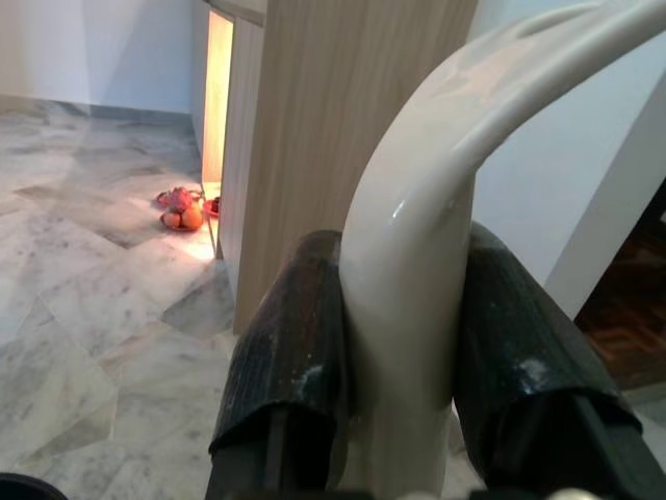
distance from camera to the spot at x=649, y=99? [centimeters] 63.4 cm
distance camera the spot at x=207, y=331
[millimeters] 1208 mm
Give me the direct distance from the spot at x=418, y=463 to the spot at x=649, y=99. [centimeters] 76.6 cm
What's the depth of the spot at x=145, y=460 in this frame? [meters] 0.862 m
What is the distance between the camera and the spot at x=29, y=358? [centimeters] 101.9 cm
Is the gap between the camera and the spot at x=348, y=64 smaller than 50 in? yes
